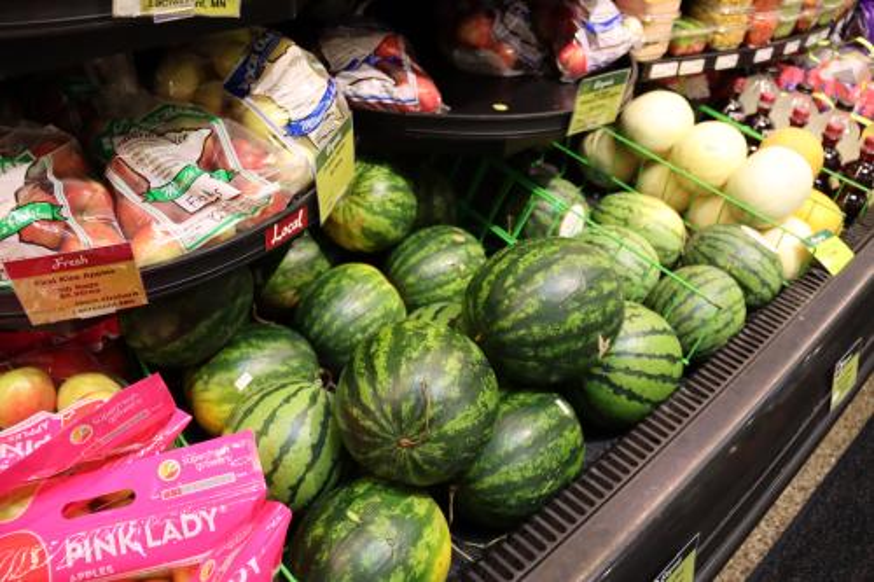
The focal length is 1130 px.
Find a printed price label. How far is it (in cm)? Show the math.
Location: (334, 170)
Endpoints: (322, 222), (350, 119)
Size in pixels = √((350 − 322)² + (222 − 119)²) = 107 px
Physical size ≈ 14.1 cm
Distance = focal length × physical size ÷ size in pixels = 1130 × 14.1 ÷ 107 = 148.9 cm
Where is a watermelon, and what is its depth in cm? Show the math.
Location: (416, 402)
Endpoints: (369, 471), (462, 336)
Size in pixels = √((462 − 369)² + (471 − 336)²) = 164 px
Physical size ≈ 20.1 cm
Distance = focal length × physical size ÷ size in pixels = 1130 × 20.1 ÷ 164 = 138.5 cm
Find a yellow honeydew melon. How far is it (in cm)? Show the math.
Location: (769, 186)
Endpoints: (735, 214), (803, 159)
Size in pixels = √((803 − 735)² + (214 − 159)²) = 87 px
Physical size ≈ 16.1 cm
Distance = focal length × physical size ÷ size in pixels = 1130 × 16.1 ÷ 87 = 209.1 cm
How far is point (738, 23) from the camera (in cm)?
234.9
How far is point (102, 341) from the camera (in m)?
1.54
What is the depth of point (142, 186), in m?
1.35
